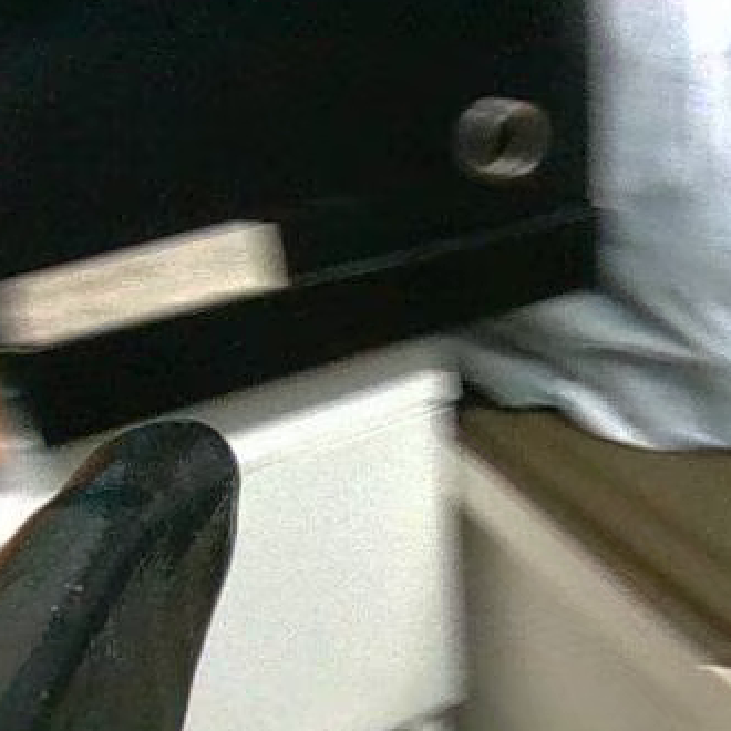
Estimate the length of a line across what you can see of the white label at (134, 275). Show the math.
Real span ≈ 2.0 cm
Endpoints: (128, 250), (146, 321)
Apparent span = √((146 - 128)² + (321 - 250)²) = 73 px
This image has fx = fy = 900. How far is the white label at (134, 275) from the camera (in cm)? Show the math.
Distance = focal length × real span / apparent span = 900 × 2.0 / 73 = 24.7 cm
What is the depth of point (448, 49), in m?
0.265
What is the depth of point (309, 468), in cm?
32.4
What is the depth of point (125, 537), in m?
0.070
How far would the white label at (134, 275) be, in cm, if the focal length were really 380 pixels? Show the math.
Distance = focal length × real span / apparent span = 380 × 2.0 / 73 = 10.4 cm
